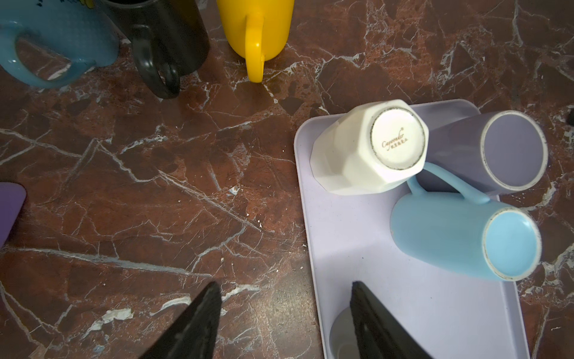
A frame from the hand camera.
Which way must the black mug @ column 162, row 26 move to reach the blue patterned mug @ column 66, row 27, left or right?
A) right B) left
B
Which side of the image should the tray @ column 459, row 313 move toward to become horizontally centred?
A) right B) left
B
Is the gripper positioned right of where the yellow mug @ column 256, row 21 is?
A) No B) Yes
B
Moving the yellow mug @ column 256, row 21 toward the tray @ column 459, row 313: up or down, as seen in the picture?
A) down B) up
A
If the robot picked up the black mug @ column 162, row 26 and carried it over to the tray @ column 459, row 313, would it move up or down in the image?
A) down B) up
A
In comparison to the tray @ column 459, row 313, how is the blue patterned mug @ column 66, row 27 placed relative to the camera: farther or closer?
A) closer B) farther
A
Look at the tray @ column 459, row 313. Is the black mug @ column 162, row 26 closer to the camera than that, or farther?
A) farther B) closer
B
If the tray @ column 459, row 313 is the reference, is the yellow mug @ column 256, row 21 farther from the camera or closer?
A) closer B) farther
A
